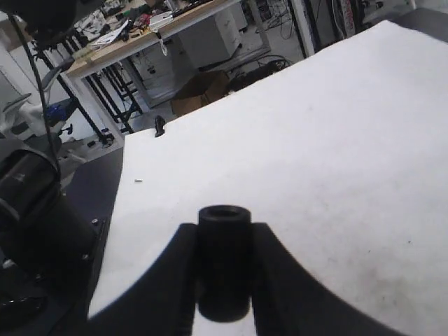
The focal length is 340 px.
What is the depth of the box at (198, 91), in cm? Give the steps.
Actual size ≈ 41.3 cm
Endpoints: (171, 104), (227, 78)
Size in pixels = √((227 − 171)² + (104 − 78)²) = 62 px
Distance from the camera = focal length × actual size / size in pixels = 340 × 41.3 / 62 = 226.5 cm
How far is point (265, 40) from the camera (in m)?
3.012
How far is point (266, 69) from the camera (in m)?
2.112
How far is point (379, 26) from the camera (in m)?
0.687
